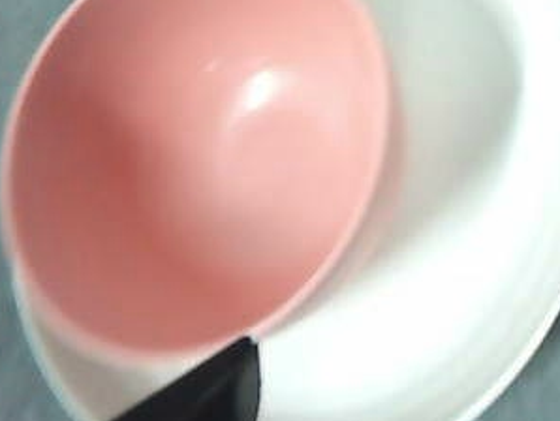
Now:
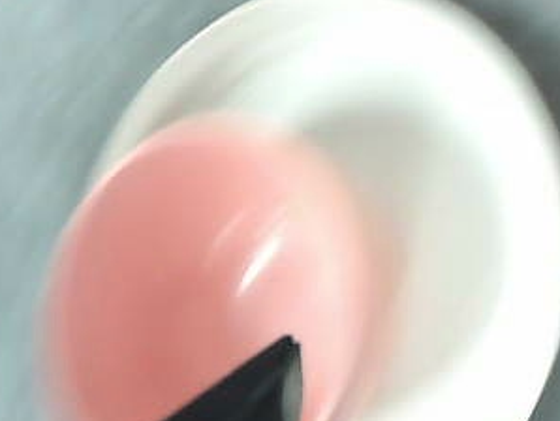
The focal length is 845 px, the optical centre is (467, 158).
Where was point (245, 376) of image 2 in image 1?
on the gripper
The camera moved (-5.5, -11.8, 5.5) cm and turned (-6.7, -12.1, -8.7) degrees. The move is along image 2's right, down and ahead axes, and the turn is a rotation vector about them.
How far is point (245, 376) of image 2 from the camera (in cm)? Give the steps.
Match in image 1: it moves with the camera, so can't triangulate
Estimated depth ≈ 10.7 cm
